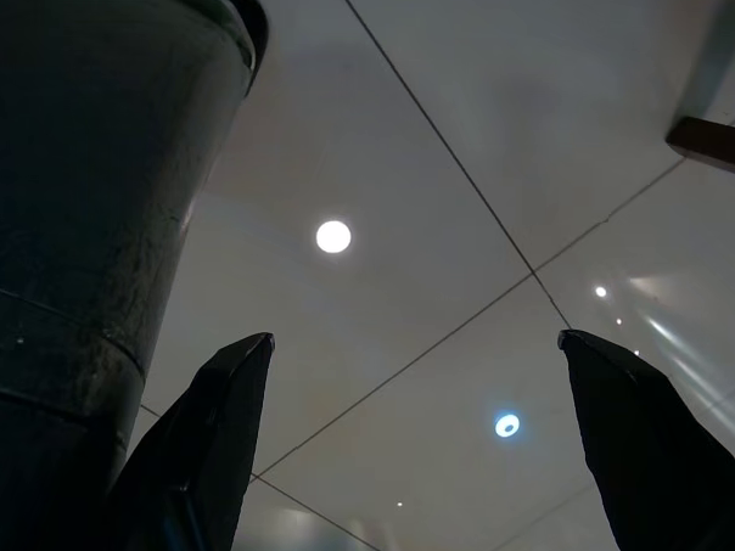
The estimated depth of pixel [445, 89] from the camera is fifty-eight centimetres.
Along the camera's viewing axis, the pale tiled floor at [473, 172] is sixty-two centimetres out.
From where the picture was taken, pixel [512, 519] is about ninety-one centimetres away.
